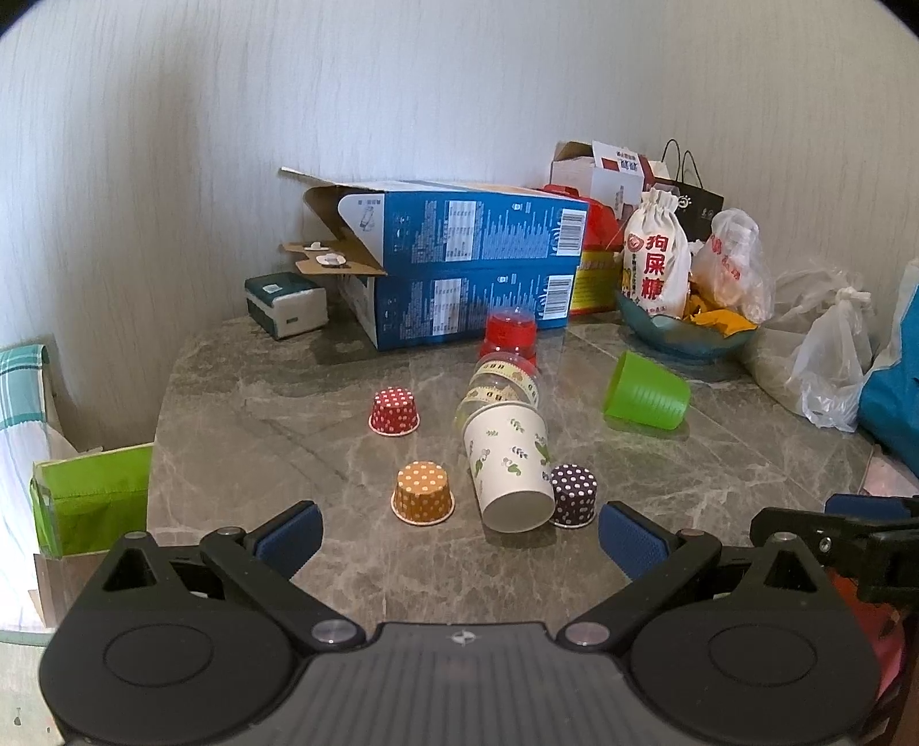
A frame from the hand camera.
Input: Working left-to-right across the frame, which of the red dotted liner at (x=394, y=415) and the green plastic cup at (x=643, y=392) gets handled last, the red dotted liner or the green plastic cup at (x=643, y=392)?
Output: the green plastic cup
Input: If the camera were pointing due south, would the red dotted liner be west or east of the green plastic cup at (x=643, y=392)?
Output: east
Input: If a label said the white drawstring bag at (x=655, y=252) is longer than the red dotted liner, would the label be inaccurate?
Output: no
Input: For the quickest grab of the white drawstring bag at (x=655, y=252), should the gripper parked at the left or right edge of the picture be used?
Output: right
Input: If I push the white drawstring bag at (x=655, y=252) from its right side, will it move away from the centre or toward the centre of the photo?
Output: toward the centre
